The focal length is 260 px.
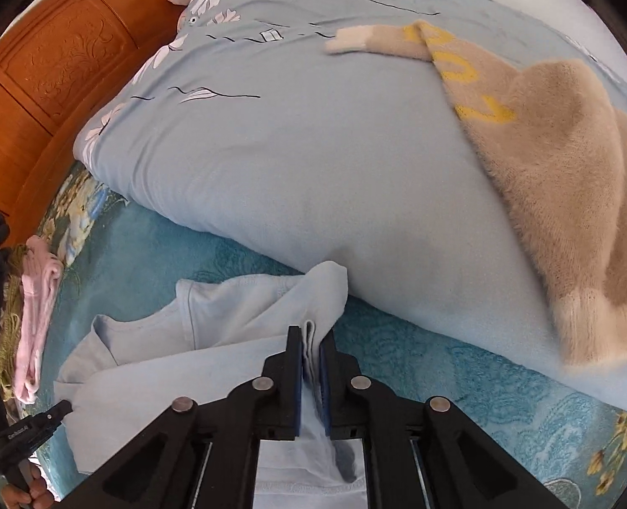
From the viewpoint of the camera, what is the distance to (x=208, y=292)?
0.571ft

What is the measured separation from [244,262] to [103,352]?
0.191 m

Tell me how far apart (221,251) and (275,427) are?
167 millimetres

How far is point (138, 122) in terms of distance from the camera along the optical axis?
240 mm

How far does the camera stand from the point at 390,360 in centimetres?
14.3

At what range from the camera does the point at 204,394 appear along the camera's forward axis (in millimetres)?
153

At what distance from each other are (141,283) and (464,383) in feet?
0.954

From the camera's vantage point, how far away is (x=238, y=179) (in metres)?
0.168

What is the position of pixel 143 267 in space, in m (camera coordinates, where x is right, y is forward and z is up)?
(-0.178, 0.225, -0.011)

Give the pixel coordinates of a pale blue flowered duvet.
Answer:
[308, 147]

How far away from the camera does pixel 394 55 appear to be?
0.678 ft

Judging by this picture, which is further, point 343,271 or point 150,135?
point 150,135

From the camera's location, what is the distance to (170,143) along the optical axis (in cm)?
20.7

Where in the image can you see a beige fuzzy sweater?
(568,189)

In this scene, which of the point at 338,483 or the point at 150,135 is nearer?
the point at 338,483

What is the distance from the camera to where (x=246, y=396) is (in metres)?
0.068

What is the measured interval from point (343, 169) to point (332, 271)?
0.218ft

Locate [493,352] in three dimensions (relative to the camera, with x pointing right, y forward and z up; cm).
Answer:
(10.5, 11.4, -5.5)

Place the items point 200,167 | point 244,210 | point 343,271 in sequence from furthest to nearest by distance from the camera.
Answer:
point 200,167
point 244,210
point 343,271

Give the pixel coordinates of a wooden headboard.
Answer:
[44, 84]
